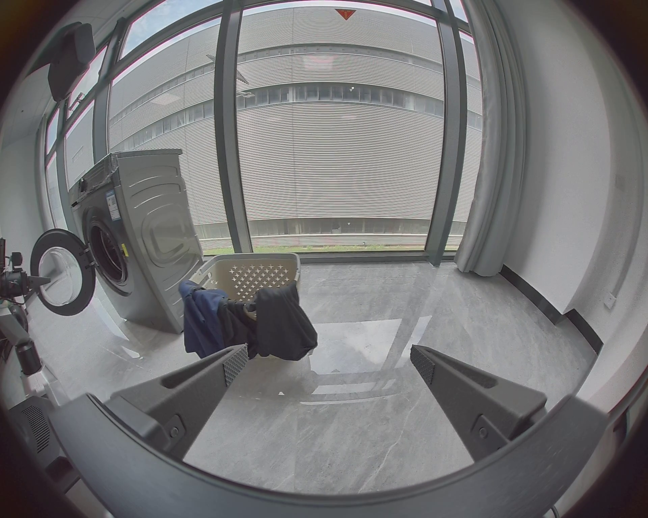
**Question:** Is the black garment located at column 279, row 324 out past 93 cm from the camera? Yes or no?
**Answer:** no

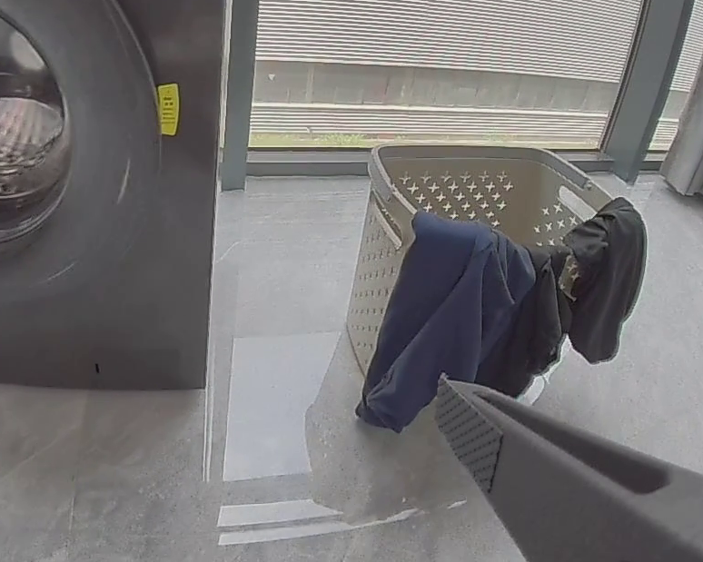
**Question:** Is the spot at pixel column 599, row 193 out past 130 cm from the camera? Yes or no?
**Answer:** no

